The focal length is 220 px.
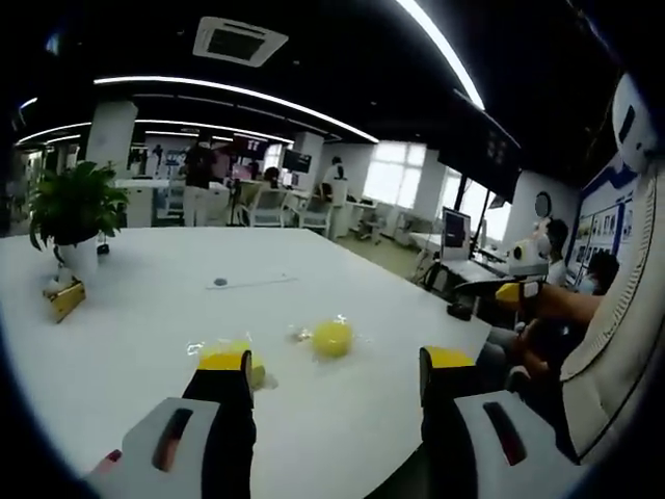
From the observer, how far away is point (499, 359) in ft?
2.280

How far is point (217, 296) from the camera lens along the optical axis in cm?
49.3

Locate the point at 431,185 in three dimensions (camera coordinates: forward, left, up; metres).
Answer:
(4.712, -2.239, 1.522)

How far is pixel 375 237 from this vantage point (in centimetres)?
494.4

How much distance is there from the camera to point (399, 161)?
5.277 m

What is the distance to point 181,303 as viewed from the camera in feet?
1.375

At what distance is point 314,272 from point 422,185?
489.5cm

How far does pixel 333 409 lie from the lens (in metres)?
0.283

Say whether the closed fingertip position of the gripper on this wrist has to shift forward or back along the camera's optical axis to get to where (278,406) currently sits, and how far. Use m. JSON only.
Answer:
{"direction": "forward", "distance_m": 0.140}

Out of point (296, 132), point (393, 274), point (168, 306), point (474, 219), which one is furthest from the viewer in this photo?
point (296, 132)

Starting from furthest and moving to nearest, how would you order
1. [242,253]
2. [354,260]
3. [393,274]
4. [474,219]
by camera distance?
[474,219]
[354,260]
[393,274]
[242,253]

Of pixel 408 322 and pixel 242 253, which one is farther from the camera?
pixel 242 253

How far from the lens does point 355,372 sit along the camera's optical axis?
1.223ft

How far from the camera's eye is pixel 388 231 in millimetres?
5192

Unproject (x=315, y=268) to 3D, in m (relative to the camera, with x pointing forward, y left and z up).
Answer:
(0.825, 0.081, -0.070)

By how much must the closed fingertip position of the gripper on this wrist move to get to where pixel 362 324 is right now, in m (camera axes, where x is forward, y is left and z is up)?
(0.412, -0.067, -0.140)

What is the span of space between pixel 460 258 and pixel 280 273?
2.853 feet

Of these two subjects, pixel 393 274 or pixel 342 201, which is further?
pixel 342 201

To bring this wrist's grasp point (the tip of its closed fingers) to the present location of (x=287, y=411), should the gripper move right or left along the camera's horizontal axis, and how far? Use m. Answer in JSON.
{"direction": "left", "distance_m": 0.072}

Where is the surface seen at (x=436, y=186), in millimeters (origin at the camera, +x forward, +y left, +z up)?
(4625, -2336, 1481)

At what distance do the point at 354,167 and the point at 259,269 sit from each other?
608.4cm

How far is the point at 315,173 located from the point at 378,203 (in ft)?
8.332

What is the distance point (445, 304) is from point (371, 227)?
432.9 centimetres

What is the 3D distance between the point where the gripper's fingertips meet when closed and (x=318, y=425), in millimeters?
243

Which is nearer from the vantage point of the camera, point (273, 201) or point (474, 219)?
point (273, 201)

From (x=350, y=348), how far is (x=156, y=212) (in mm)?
3316

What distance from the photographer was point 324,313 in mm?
553
